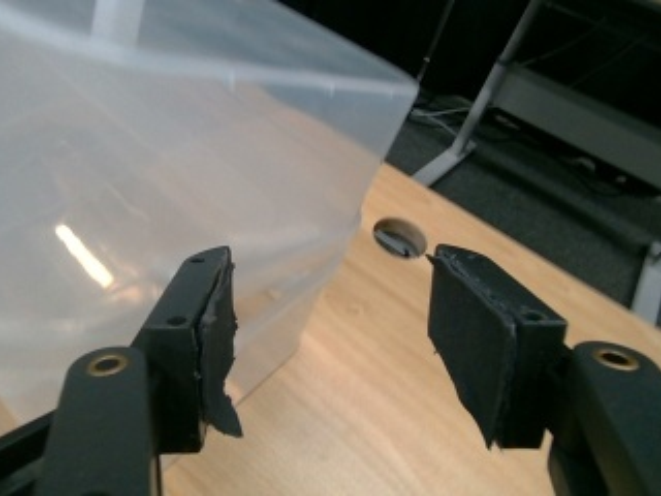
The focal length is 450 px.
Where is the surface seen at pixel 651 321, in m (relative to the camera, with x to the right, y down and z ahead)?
(0.925, 0.212, 1.365)

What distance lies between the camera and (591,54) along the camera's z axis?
1592mm

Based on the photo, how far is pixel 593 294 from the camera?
41.3 cm

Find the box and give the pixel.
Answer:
(67,187)

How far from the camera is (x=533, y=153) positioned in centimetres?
194.4

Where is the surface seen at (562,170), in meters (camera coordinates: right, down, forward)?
(0.942, -0.316, 1.901)

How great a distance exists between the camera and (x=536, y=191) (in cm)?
175.7

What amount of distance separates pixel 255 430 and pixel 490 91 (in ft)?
5.059

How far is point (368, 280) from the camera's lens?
1.179ft

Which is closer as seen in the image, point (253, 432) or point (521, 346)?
point (521, 346)

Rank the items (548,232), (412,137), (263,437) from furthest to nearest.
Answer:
(412,137) → (548,232) → (263,437)

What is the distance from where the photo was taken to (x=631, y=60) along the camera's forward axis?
1.563 m

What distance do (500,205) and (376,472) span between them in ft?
5.000

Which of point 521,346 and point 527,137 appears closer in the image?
point 521,346

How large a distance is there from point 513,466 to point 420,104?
1.885m

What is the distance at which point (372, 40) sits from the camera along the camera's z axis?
2052mm

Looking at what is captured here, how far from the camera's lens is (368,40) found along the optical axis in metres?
2.023

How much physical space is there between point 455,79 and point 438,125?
0.279m
